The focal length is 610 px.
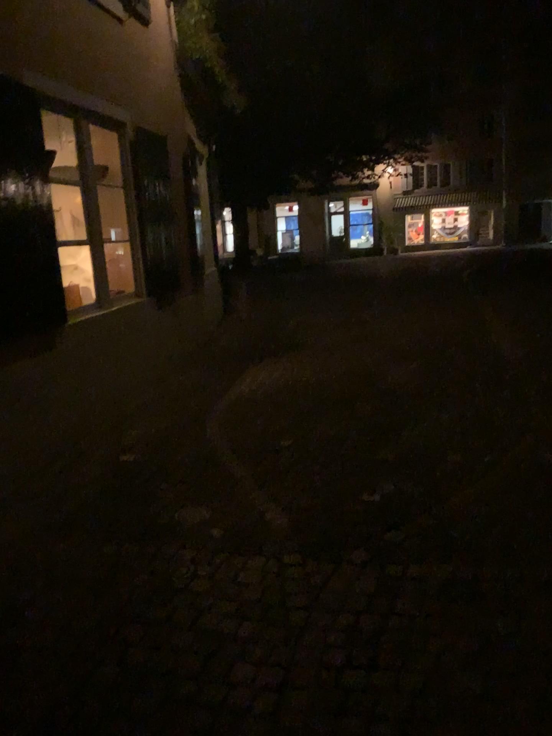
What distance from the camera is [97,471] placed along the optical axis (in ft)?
12.2

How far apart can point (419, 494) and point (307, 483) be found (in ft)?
2.05

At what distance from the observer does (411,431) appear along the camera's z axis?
4086 mm

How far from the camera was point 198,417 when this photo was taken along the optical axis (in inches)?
183

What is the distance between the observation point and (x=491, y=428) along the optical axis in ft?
13.2

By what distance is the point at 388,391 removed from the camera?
16.3ft

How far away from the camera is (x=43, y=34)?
388 centimetres

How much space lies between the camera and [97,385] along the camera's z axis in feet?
14.9

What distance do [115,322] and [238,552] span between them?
8.58 ft

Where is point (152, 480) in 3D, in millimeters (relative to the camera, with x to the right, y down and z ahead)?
(-711, 698, 3566)

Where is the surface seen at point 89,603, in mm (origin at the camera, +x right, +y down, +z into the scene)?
(-740, 972, 2447)

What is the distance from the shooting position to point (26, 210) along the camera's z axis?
3.58 metres

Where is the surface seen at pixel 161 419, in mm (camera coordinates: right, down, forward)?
(-847, 445, 4570)

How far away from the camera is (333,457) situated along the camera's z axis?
3.78 m

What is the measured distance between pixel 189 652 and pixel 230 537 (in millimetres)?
773

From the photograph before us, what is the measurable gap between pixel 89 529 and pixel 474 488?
1966mm
